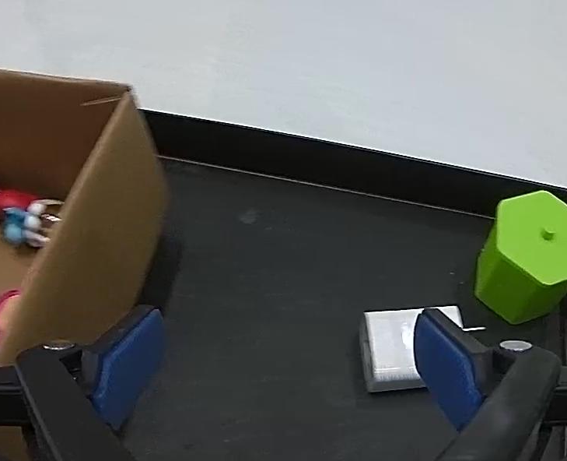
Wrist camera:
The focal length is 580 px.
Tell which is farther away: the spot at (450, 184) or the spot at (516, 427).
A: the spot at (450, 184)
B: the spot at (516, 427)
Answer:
A: the spot at (450, 184)
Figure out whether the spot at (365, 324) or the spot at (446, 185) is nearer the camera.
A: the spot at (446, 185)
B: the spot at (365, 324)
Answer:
B: the spot at (365, 324)
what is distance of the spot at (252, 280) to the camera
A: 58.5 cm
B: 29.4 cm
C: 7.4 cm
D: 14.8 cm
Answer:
B: 29.4 cm
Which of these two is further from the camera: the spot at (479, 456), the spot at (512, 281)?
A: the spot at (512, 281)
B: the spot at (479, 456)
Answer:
A: the spot at (512, 281)
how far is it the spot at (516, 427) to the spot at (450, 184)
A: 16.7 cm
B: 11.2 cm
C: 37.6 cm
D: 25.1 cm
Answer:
D: 25.1 cm
